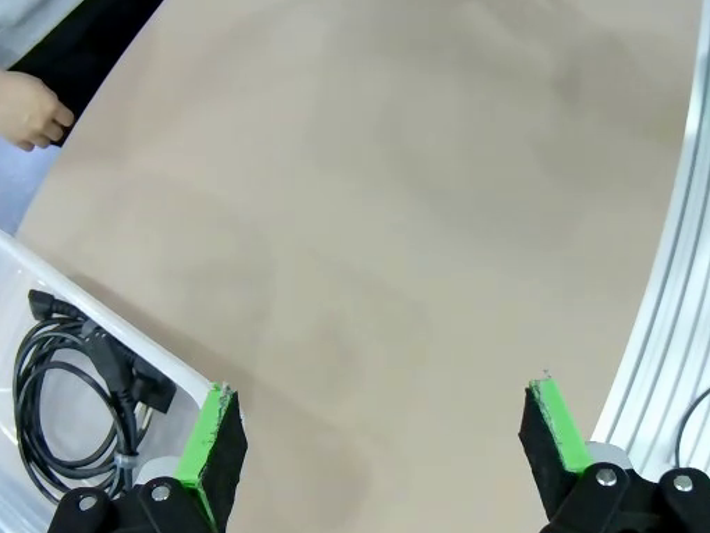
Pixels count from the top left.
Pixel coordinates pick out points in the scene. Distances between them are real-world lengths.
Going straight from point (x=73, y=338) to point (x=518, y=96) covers 46.1 cm.
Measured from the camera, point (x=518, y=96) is 44.4 cm away.
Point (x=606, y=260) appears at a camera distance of 40.0 cm.
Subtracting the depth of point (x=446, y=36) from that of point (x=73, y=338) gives -7.8 cm.
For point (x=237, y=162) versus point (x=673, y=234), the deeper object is point (x=673, y=234).
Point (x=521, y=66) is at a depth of 45.2 cm.
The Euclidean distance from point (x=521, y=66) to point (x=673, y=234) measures 29.5 cm.
